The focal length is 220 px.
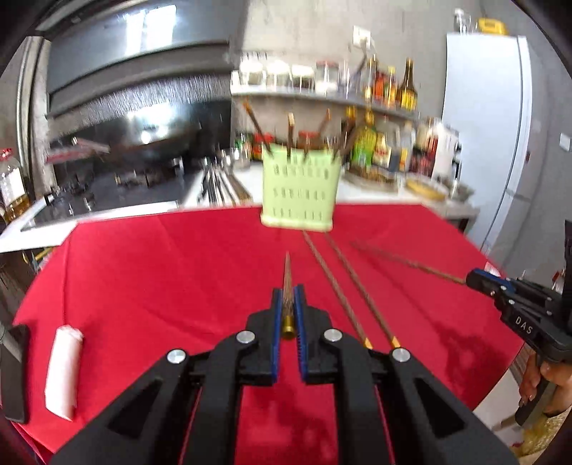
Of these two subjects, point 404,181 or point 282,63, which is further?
point 404,181

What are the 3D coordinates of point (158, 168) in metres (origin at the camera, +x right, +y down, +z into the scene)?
(-0.379, -0.217, 0.555)

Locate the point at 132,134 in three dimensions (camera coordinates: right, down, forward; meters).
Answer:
(-0.614, -0.426, 0.648)

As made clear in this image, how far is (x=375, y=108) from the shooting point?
766 mm

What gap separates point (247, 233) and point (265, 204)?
0.065 meters

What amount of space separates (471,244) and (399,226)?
221 millimetres

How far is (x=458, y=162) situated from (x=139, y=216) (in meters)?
1.226

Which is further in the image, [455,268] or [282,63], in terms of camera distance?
[282,63]

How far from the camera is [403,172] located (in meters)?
0.874

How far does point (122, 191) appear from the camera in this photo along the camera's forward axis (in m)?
0.521

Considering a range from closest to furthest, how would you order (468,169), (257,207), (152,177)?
(257,207) < (152,177) < (468,169)

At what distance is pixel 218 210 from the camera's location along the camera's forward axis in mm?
457

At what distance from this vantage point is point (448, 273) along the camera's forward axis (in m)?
0.324

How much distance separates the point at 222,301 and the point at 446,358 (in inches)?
11.57

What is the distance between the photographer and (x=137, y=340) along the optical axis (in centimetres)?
19.1

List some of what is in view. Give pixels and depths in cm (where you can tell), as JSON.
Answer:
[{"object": "white refrigerator", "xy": [490, 136]}, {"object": "red cloth", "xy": [161, 272], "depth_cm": 28.8}, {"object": "white roll", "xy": [63, 372]}, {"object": "range hood", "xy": [139, 54]}, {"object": "dark cooktop", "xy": [107, 190], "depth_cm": 53.6}]

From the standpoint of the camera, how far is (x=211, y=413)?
4.3 cm

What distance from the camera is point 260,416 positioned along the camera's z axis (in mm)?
148
